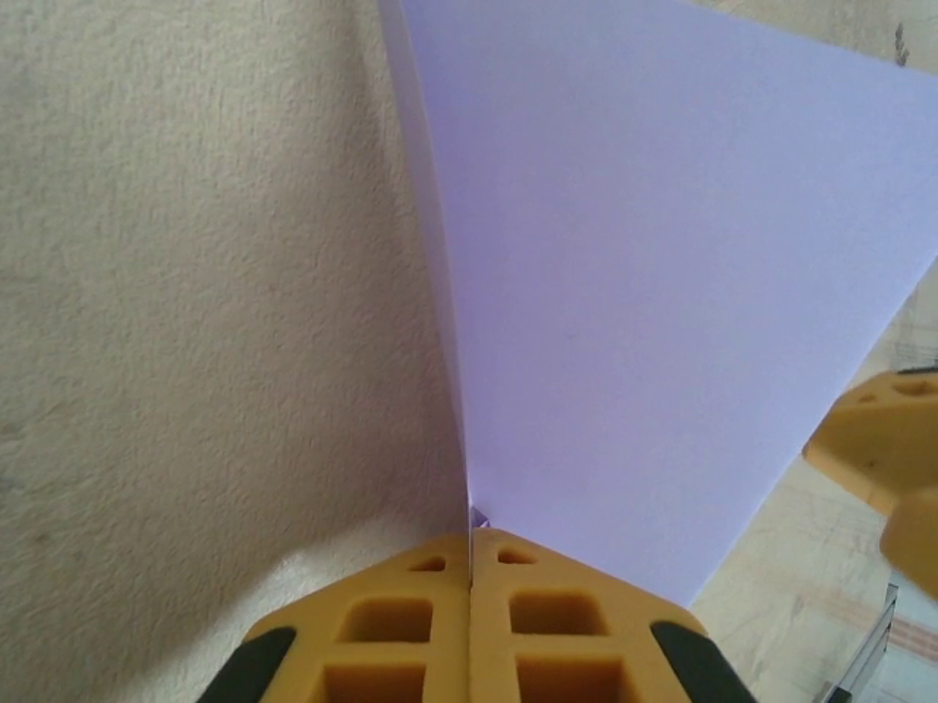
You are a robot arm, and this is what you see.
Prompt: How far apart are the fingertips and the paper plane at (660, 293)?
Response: approximately 9.1 cm

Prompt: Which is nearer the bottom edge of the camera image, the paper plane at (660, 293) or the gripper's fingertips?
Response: the gripper's fingertips

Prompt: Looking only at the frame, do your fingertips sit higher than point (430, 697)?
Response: yes

